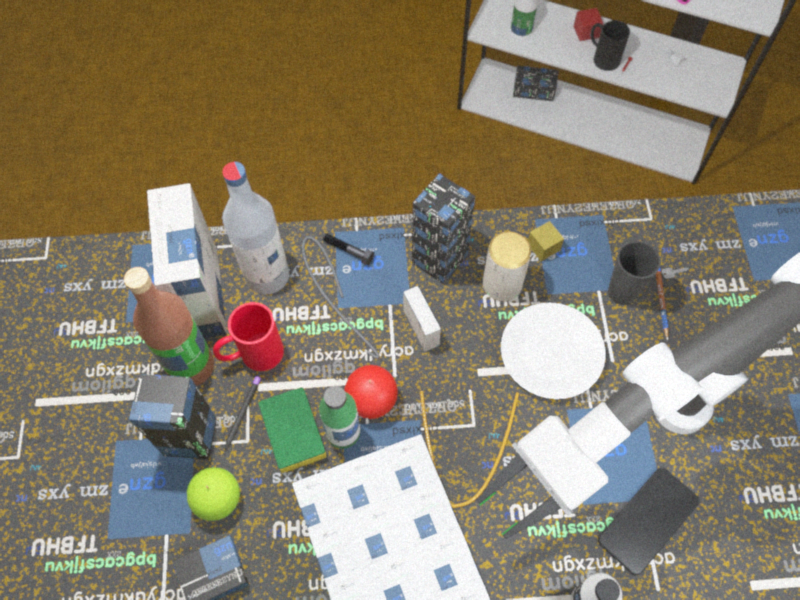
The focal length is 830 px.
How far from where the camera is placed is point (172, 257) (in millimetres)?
1189

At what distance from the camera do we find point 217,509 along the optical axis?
1.173 metres

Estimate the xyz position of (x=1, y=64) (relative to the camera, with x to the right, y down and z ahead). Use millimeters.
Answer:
(-1297, -767, 2688)

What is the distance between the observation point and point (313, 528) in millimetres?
1160

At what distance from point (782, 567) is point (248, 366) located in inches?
33.53

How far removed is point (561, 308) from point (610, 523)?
34.7cm

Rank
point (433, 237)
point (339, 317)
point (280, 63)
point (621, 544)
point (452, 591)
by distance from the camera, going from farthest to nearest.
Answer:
point (280, 63), point (339, 317), point (433, 237), point (621, 544), point (452, 591)

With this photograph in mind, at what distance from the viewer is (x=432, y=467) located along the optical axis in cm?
119.8

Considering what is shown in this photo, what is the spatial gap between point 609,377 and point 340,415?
45.0 centimetres

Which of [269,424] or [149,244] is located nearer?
[269,424]

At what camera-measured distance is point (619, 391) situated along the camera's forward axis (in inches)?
40.27

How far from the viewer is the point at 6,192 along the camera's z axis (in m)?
2.465

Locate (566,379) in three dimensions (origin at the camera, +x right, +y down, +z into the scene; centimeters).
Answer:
(26.4, 12.6, 131.1)

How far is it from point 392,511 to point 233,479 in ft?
0.776

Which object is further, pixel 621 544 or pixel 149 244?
pixel 149 244

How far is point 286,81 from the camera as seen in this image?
8.687 ft

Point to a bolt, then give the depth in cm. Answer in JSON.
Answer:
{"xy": [350, 249], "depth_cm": 140.4}

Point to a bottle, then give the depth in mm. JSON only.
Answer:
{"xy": [339, 417], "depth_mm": 1157}

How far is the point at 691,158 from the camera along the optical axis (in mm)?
2494
